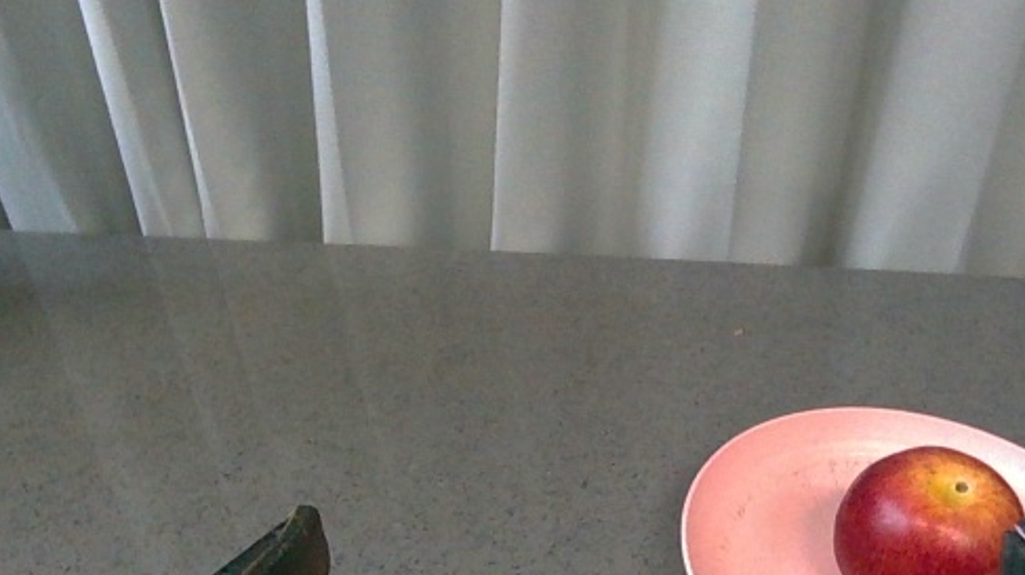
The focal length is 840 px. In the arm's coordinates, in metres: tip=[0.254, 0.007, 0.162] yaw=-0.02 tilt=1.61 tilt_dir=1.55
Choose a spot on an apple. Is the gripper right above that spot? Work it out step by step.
Apple: at (925, 533)
Where the gripper would land: below the image
Offset right in the image ≈ 0.140 m
Offset up in the image ≈ 0.197 m
Image right, in the arm's axes = (cos(yaw), sin(yaw)) = (cos(-0.02), sin(-0.02)) = (1.000, -0.020)
Image up, in the arm's axes = (-sin(yaw), cos(yaw)) = (0.020, 1.000)
Move = offset right × image right + offset up × image up = 0.140 × (1.000, -0.020) + 0.197 × (0.020, 1.000) = (0.144, 0.194) m
Goal = tip + move = (0.254, 0.007) + (0.144, 0.194) = (0.398, 0.201) m
Distance to move = √(0.144² + 0.194²) = 0.242 m
Lined up (within 0.02 m)? 0.242 ≥ 0.02, so no
